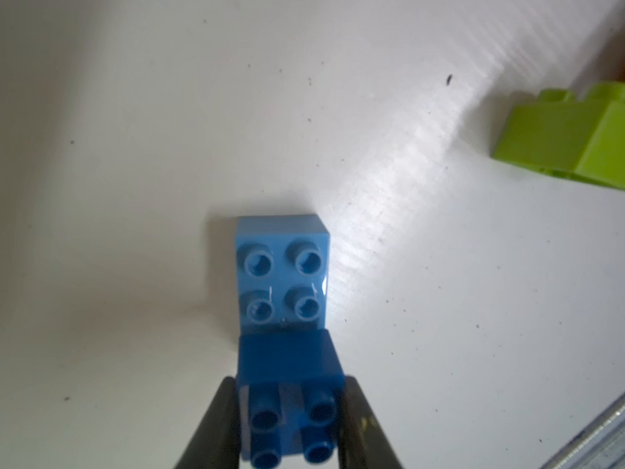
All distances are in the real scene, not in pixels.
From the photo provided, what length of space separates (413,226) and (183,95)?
96 millimetres

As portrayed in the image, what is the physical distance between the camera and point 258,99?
0.090 m

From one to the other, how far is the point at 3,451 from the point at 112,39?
17.4 cm

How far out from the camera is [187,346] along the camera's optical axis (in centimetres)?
11.8

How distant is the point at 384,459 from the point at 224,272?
7.6cm

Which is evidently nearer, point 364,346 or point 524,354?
point 364,346

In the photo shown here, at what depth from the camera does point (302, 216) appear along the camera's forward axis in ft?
0.346

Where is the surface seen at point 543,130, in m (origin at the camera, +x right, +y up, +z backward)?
(0.075, 0.032, -0.098)

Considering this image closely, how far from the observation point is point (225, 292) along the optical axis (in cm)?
11.2

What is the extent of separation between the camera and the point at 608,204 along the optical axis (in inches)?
5.23

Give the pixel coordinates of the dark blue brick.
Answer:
(291, 364)

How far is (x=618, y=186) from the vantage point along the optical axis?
93mm

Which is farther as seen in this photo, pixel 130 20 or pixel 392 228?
pixel 392 228

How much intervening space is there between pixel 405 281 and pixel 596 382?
148 millimetres

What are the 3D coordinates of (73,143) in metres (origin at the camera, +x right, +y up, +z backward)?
(-0.077, 0.028, -0.084)

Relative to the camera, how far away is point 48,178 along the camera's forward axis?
3.38 inches

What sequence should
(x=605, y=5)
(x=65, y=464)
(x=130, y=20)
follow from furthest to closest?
(x=65, y=464) > (x=605, y=5) > (x=130, y=20)

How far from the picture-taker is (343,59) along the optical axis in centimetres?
9.1
